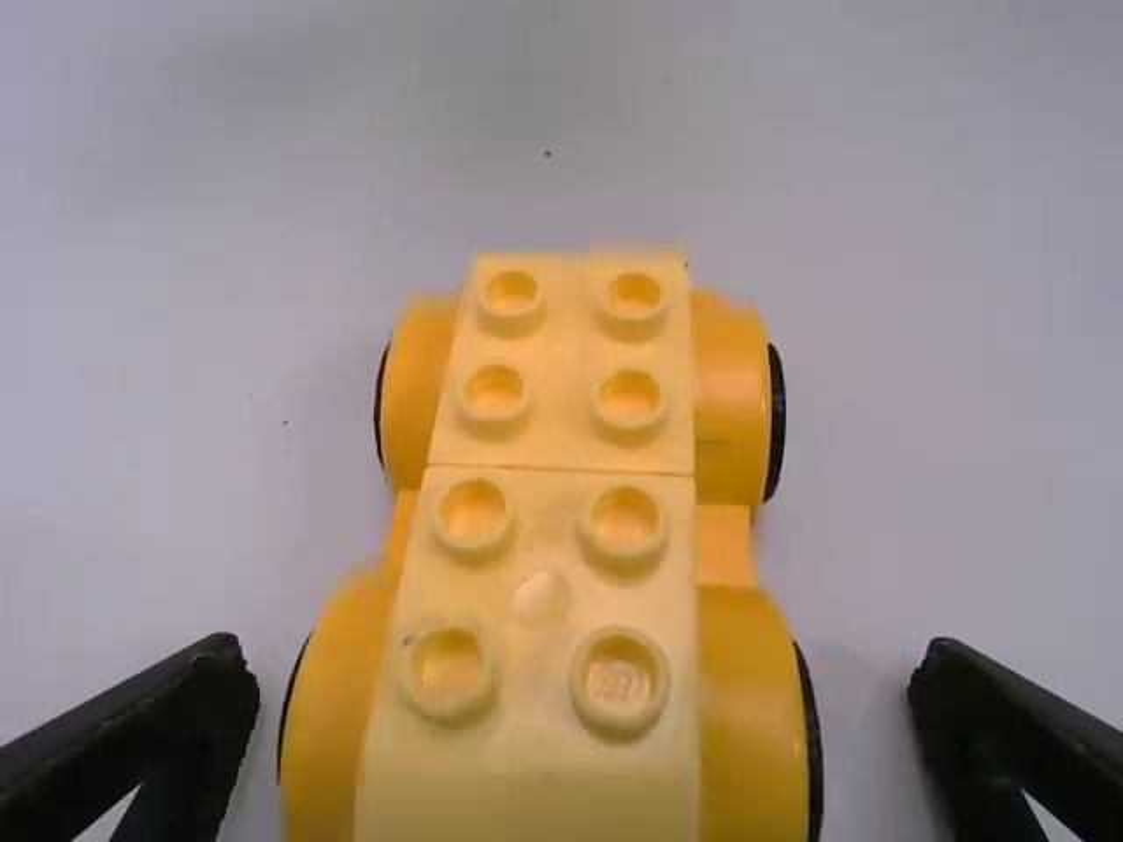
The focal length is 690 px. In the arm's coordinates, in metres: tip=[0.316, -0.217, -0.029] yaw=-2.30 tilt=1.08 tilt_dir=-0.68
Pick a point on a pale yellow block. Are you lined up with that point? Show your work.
Pale yellow block: pixel (536, 718)
Spot straight below the gripper: (580, 676)
Error right in the image ≈ -0.001 m
Error up in the image ≈ -0.011 m
Image right, in the arm's axes = (cos(yaw), sin(yaw)) = (cos(-2.30), sin(-2.30)) = (-0.666, -0.746)
Image up, in the arm's axes = (-sin(yaw), cos(yaw)) = (0.746, -0.666)
Move = error right × image right + error up × image up = -0.001 × (-0.666, -0.746) + (-0.011) × (0.746, -0.666) = (-0.008, 0.008) m
Target = tip + move = (0.316, -0.217) + (-0.008, 0.008) = (0.308, -0.209) m
Length of the move = √((-0.008)² + 0.008²) = 0.011 m
Lined up (within 0.02 m)? 0.011 < 0.02, so yes
